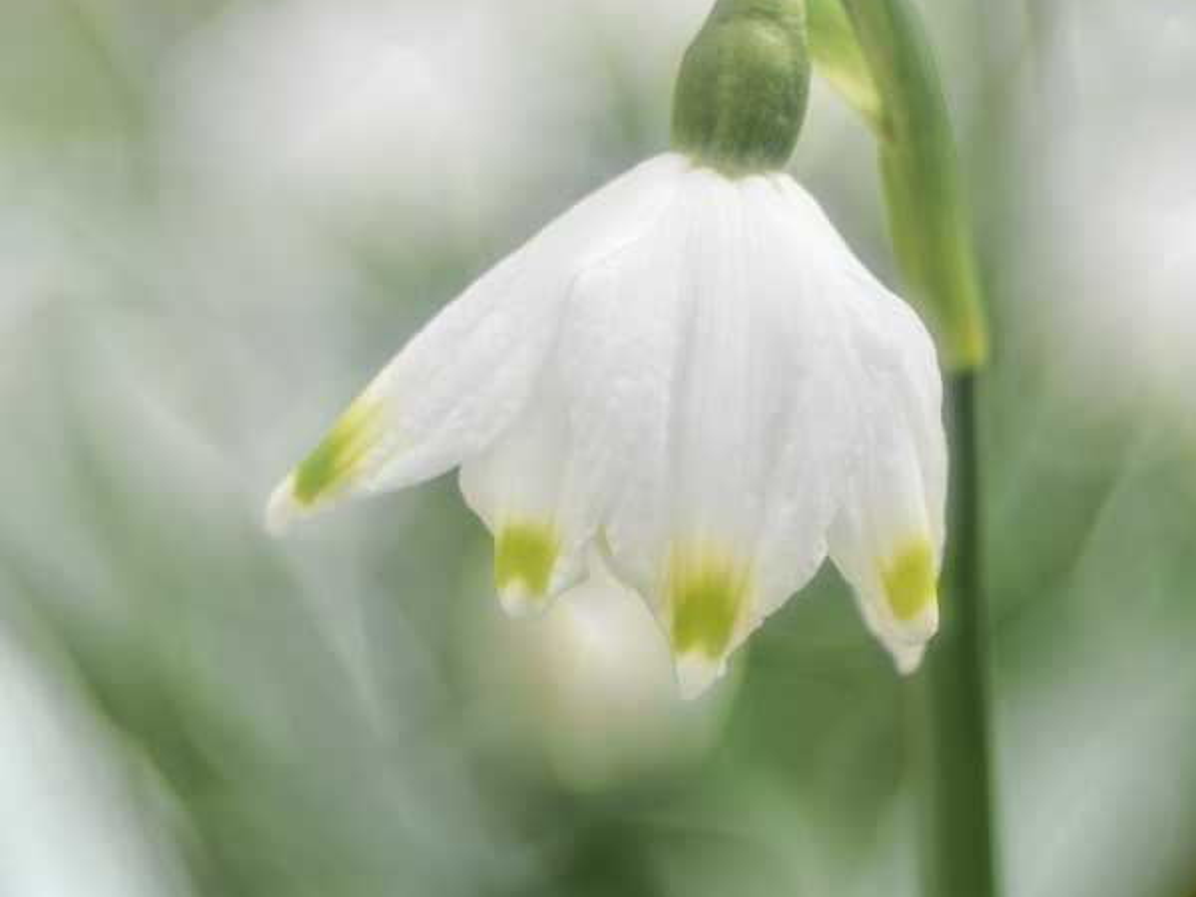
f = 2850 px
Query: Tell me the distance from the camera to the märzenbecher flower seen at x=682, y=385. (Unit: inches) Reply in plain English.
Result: Looks like 5.1 in.
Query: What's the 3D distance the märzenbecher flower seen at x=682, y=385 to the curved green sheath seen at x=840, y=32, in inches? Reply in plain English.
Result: Just about 0.9 in.
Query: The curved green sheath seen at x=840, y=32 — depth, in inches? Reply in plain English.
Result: It's about 5.5 in away.
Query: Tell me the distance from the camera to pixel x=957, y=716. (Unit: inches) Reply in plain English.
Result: Estimated at 5.5 in.
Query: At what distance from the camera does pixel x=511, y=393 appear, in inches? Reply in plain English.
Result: Somewhere near 5.1 in.
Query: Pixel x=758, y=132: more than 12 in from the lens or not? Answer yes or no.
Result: no
